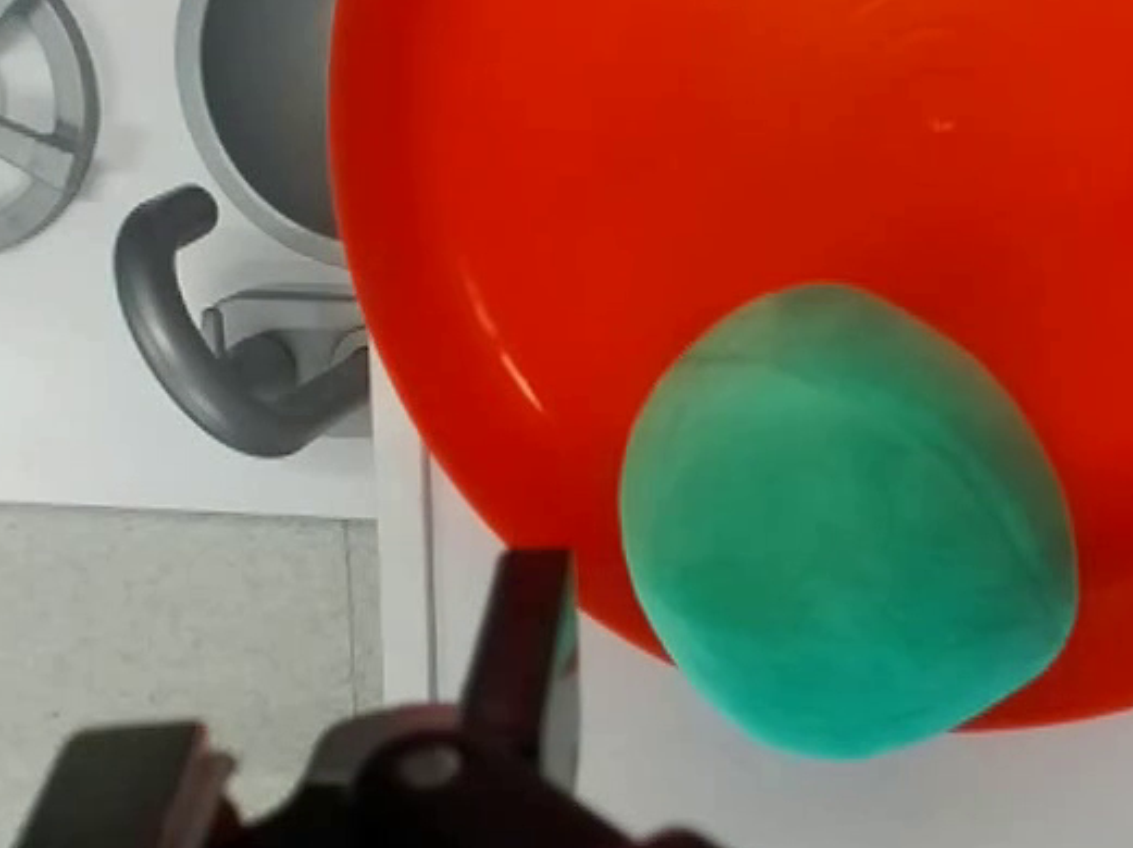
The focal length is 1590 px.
With x increasing rightward, is the step dx from the image centre to the green plushie at [851, 555] positive?
A: yes
B: no
Answer: A
Suppose the image were accidentally flipped left-to-right. On which side of centre would the green plushie at [851, 555] then be, left or right?
A: left
B: right
Answer: A
